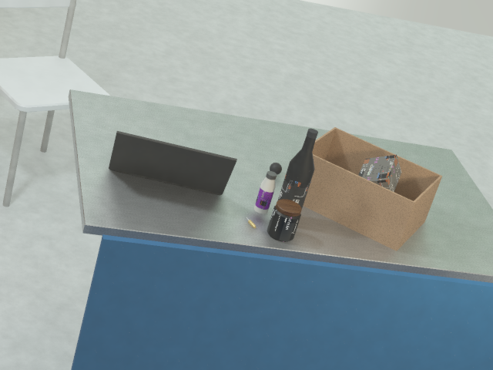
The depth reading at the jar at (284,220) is 10.8 feet.
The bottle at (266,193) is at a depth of 11.2 feet.
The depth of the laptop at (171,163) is 11.0 feet.
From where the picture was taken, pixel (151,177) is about 11.3 feet away.
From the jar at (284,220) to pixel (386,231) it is 1.1 feet.
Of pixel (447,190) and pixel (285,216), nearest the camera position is pixel (285,216).
